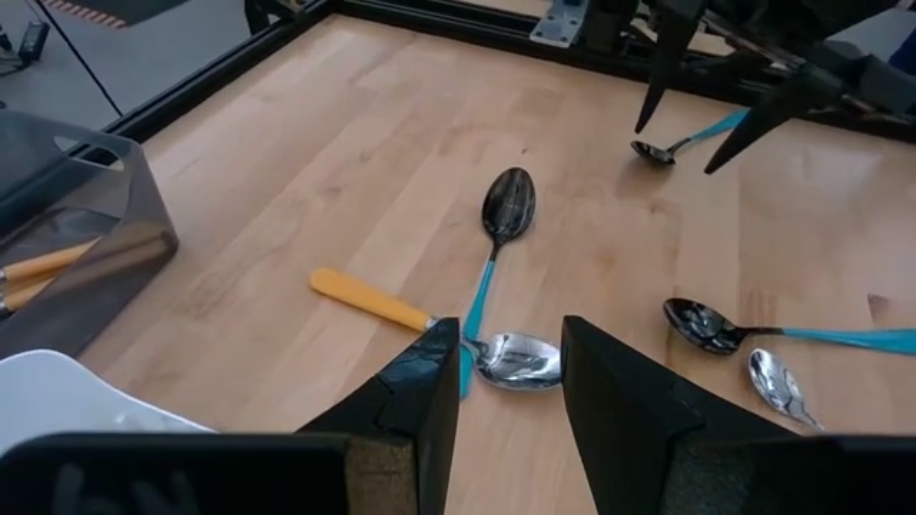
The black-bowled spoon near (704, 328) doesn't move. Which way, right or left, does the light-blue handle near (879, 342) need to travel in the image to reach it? left
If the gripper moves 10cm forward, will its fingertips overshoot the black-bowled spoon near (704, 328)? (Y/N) N
